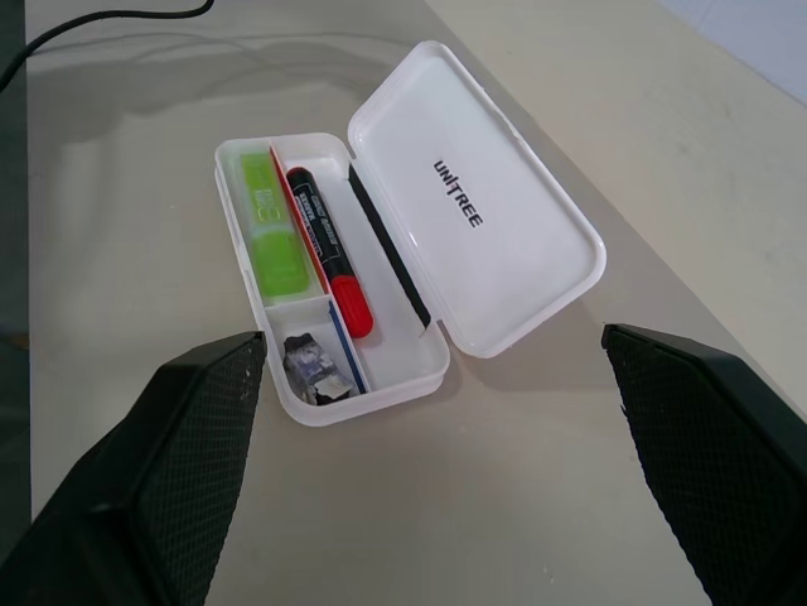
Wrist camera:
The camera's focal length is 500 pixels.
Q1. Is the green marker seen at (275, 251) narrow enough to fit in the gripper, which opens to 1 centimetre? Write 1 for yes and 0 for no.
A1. 0

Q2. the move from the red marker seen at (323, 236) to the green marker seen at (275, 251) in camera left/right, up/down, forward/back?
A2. Left: 2.5 centimetres, down: 0.9 centimetres, back: 0.8 centimetres

